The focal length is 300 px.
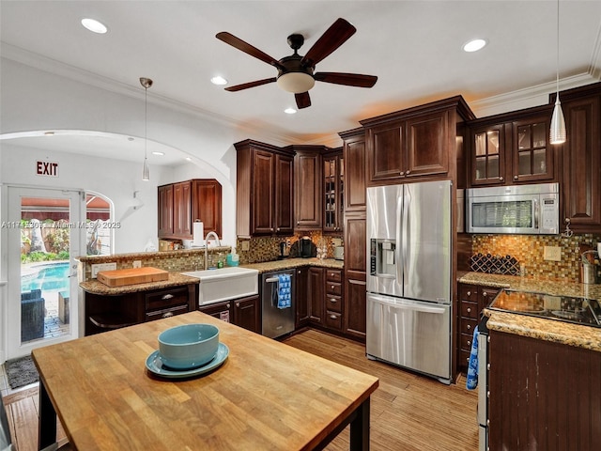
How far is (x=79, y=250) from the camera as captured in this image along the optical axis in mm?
4406

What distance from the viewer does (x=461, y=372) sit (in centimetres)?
295

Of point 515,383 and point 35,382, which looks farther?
point 35,382

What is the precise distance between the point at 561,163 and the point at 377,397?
261cm

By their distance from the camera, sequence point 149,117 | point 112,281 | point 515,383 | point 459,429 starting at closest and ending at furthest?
point 515,383, point 459,429, point 112,281, point 149,117

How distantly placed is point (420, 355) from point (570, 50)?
9.30 ft

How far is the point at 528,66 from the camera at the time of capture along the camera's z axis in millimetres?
2533

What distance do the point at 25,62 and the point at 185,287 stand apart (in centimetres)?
224

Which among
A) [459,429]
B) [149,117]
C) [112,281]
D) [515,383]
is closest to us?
[515,383]

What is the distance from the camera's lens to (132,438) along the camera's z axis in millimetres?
744

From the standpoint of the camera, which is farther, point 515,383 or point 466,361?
point 466,361

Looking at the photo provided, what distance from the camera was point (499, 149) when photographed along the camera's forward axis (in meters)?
2.98

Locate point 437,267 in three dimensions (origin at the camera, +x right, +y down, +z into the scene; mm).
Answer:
(1274, 390, 2791)

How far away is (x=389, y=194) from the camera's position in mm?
3086

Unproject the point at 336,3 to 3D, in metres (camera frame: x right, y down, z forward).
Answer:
(0.22, -1.36, 1.83)

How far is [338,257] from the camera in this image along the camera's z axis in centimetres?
436

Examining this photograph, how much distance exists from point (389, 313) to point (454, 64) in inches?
93.0

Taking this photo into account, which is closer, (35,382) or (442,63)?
(442,63)

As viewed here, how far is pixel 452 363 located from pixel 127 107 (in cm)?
397

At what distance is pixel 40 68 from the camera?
245 cm

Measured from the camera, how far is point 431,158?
2861 millimetres

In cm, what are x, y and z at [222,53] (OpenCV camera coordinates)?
(-61, -135, 235)

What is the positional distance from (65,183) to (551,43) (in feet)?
19.5
